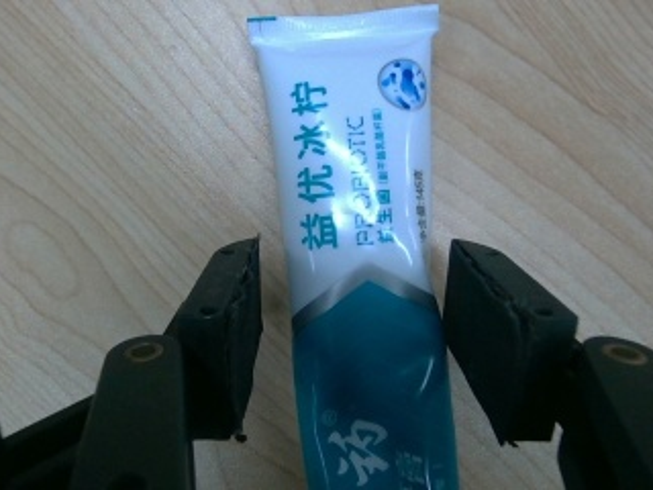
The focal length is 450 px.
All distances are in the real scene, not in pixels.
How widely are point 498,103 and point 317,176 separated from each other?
56 mm

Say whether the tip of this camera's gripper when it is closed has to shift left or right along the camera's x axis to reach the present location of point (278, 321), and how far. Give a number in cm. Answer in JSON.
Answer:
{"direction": "left", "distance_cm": 1.8}

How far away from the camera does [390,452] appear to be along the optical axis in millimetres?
94

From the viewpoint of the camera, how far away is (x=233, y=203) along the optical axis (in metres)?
0.115

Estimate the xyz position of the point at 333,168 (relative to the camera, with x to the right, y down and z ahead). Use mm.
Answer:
(2, -17, 97)

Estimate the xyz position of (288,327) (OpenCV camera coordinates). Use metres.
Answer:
(-0.010, 0.021, 0.114)

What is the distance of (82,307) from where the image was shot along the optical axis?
11.3cm

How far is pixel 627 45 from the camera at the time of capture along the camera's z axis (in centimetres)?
11.9

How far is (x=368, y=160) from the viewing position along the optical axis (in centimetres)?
9.7

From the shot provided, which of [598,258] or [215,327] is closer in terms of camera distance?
[215,327]

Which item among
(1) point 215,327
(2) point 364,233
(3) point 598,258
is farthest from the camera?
(3) point 598,258

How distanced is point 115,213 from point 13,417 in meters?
0.059

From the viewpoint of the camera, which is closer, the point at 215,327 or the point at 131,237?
the point at 215,327

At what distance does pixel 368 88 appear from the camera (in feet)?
0.326

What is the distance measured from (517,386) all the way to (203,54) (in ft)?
0.348

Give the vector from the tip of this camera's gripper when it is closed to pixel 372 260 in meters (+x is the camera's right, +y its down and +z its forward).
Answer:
(0.004, -0.003, -0.016)

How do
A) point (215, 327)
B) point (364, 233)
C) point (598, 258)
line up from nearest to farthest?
1. point (215, 327)
2. point (364, 233)
3. point (598, 258)

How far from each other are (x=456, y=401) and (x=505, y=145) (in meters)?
0.068

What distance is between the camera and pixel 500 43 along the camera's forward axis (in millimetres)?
118

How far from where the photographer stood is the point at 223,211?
115mm

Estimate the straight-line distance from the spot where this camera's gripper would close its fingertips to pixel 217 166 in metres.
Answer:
0.044

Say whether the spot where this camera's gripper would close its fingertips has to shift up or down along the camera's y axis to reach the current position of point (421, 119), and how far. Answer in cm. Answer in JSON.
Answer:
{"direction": "up", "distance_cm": 3.5}

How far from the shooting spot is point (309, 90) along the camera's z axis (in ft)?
0.329

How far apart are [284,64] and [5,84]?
7.6cm

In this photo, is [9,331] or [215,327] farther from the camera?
[9,331]

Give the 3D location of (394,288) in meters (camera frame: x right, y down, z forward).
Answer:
(0.015, 0.009, 0.096)

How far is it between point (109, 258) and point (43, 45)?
0.195 feet
